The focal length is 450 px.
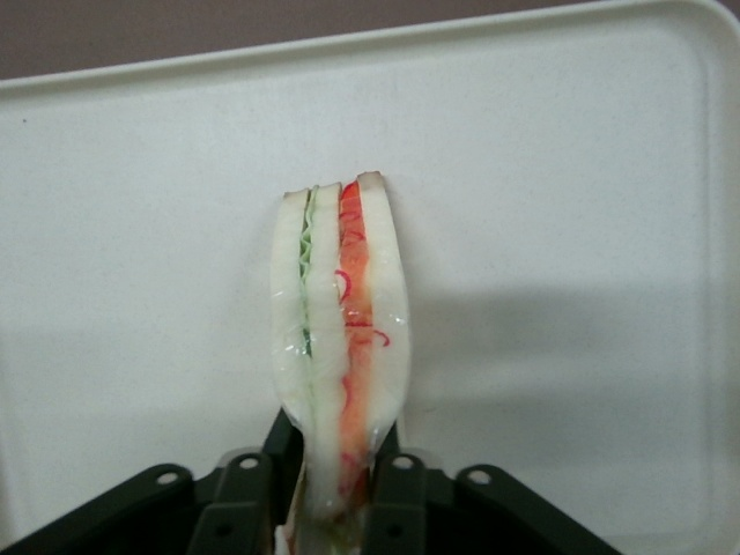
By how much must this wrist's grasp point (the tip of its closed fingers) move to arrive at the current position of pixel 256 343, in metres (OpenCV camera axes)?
(-0.045, -0.023, 0.057)

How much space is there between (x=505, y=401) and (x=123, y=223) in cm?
20.4

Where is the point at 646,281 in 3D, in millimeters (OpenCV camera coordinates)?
(126, -1, 206)

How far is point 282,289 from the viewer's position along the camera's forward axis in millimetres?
149

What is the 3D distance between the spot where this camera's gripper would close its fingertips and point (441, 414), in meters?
0.072

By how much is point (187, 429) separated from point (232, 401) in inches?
1.13

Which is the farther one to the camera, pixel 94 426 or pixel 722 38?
pixel 94 426

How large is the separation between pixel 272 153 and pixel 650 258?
0.181 m

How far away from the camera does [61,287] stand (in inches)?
8.73

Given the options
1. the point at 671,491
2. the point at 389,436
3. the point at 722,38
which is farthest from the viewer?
the point at 671,491

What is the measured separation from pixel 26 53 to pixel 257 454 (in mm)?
221

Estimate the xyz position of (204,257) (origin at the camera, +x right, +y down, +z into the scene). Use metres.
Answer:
(-0.082, -0.013, 0.216)

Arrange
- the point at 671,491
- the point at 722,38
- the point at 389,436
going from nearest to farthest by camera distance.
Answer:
1. the point at 389,436
2. the point at 722,38
3. the point at 671,491

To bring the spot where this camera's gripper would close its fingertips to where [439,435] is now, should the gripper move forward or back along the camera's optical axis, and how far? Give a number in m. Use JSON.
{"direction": "forward", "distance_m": 0.057}

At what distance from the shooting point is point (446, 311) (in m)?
0.213

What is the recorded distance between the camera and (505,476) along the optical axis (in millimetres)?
109

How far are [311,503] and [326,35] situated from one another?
190mm

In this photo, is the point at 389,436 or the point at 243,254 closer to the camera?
the point at 389,436

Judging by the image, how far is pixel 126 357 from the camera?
0.738 ft

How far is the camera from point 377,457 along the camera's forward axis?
12.5 cm

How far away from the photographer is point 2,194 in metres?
0.217

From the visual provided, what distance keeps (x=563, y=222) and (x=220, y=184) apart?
161 millimetres

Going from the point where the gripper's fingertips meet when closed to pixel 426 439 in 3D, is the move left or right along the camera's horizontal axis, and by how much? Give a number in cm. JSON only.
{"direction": "right", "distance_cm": 3.8}

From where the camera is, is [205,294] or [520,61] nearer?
[520,61]

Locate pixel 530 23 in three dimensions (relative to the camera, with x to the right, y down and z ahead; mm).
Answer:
(69, -114, 195)

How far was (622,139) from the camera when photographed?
199 mm

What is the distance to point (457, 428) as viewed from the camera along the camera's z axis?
219 millimetres
